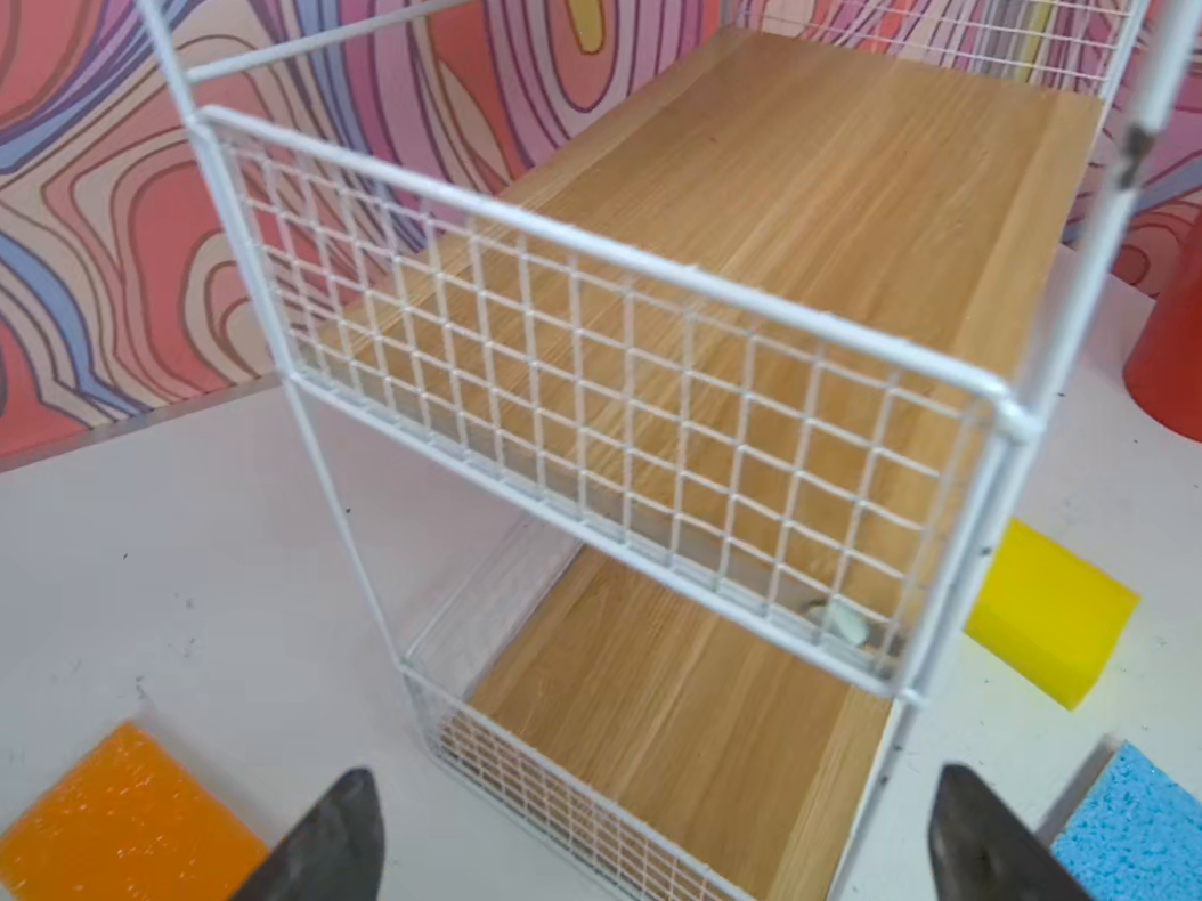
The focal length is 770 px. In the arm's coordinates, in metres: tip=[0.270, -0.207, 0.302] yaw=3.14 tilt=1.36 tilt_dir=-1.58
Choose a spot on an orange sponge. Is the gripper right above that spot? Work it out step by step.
Orange sponge: pixel (126, 863)
Spot straight below the gripper: below the picture
Offset right in the picture ~ -0.217 m
Offset up in the picture ~ 0.099 m
Picture right, in the arm's axes = (cos(yaw), sin(yaw)) = (cos(3.14), sin(3.14)) = (-1.000, 0.002)
Picture up, in the arm's axes = (-sin(yaw), cos(yaw)) = (-0.002, -1.000)
Move = offset right * picture right + offset up * picture up = -0.217 * (-1.000, 0.002) + 0.099 * (-0.002, -1.000) = (0.217, -0.099) m
New position = tip + move = (0.270, -0.207) + (0.217, -0.099) = (0.487, -0.306) m
Length of the move = sqrt(0.217**2 + (-0.099)**2) = 0.239 m
Lined up (within 0.02 m)? 0.239 >= 0.02, so no
